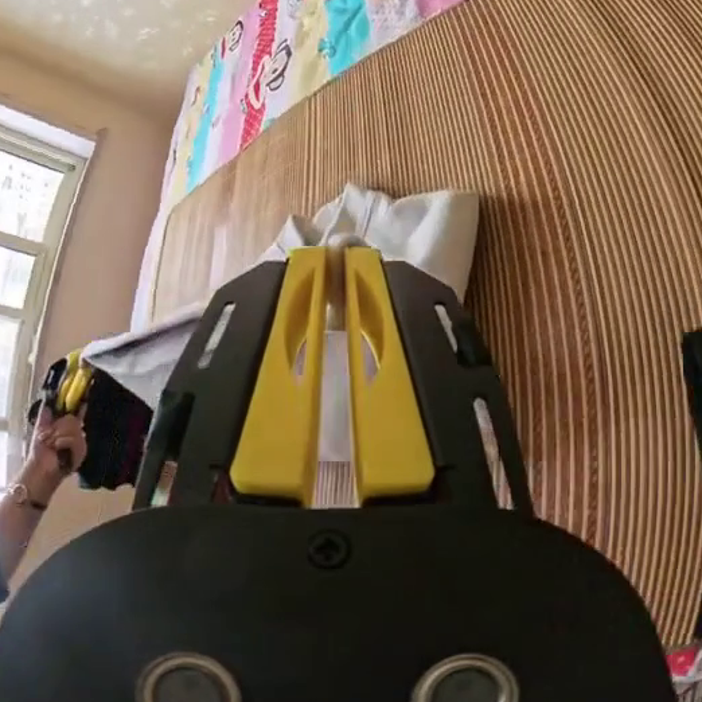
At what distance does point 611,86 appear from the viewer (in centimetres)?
27.3

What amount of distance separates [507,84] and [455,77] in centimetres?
9.0

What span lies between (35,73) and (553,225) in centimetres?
234.9

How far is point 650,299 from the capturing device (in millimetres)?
265

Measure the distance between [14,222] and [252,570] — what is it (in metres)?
2.182

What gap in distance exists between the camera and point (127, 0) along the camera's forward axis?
0.908 metres

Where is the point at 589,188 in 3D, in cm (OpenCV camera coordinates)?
(23.6, -14.2, 30.0)

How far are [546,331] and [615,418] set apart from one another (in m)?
0.102

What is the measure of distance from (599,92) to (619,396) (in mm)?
304

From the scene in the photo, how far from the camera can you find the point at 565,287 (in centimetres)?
31.9

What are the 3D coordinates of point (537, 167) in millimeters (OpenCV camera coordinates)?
(202, -183, 339)

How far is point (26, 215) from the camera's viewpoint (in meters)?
1.369

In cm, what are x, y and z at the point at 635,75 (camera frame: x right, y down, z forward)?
(30.5, -25.6, 25.2)

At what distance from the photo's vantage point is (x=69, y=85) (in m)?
1.269

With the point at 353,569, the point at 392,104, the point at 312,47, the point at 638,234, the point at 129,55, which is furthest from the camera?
the point at 129,55

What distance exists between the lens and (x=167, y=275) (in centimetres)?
106.7

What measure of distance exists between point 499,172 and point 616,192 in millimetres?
134

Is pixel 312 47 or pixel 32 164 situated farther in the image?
pixel 32 164

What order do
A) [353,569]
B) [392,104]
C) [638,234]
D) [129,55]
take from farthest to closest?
1. [129,55]
2. [392,104]
3. [638,234]
4. [353,569]

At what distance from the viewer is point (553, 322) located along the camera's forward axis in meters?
0.326

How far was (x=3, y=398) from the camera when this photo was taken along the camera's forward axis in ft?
4.544

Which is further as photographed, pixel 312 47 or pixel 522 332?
pixel 312 47
